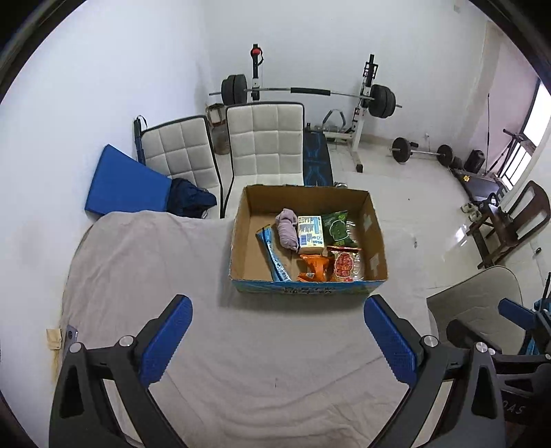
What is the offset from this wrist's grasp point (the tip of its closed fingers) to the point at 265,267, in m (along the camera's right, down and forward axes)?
(-0.028, 0.053, 0.402)

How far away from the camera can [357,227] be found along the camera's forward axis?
1.931ft

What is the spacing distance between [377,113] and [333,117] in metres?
0.528

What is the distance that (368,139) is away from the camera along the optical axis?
2.184 meters

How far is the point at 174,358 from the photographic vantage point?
15.52 inches

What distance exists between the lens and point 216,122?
5.975 ft

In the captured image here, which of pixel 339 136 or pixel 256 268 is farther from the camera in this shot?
pixel 339 136

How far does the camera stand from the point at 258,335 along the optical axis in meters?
0.442

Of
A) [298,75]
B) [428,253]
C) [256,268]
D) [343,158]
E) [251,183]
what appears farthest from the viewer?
[343,158]

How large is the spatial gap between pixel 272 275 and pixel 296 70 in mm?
1985

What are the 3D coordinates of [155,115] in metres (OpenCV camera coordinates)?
(-0.724, -0.704, 0.974)

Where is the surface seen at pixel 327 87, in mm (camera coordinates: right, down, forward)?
(509, -1456, 1714)

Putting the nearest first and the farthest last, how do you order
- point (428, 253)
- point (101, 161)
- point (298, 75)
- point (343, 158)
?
1. point (101, 161)
2. point (428, 253)
3. point (298, 75)
4. point (343, 158)

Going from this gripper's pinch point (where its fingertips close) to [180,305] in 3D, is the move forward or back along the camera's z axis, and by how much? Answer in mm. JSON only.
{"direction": "back", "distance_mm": 32}

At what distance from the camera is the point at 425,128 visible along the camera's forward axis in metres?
1.879

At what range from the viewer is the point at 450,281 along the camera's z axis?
48.24 inches

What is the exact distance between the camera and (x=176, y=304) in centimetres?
9.8

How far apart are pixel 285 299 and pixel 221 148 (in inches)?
77.40

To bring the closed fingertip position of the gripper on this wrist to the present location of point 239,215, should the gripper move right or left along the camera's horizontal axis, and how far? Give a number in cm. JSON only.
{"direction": "left", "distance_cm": 8.9}

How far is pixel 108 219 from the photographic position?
1.973ft

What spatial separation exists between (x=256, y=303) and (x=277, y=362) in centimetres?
15.1

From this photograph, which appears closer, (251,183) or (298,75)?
(251,183)

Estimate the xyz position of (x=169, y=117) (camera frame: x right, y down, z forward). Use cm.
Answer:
(-71.6, -77.3, 113.3)

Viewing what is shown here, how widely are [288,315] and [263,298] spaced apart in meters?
0.071

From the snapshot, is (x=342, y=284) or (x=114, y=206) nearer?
(x=342, y=284)

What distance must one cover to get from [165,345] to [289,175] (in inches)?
46.92

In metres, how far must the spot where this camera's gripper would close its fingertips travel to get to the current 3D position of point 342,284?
0.319
